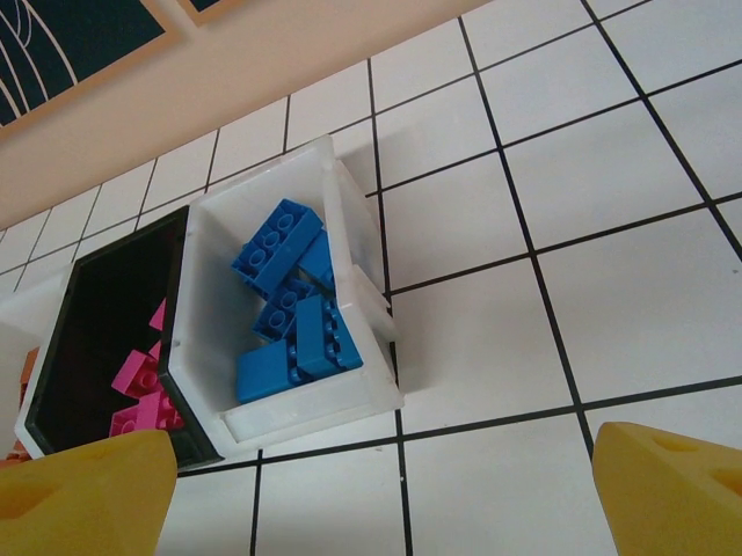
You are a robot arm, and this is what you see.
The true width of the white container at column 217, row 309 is 144 millimeters.
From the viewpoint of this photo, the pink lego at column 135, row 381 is 344 millimeters away.
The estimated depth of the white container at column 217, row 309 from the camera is 306 millimeters.
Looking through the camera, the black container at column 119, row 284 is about 380 millimeters away.
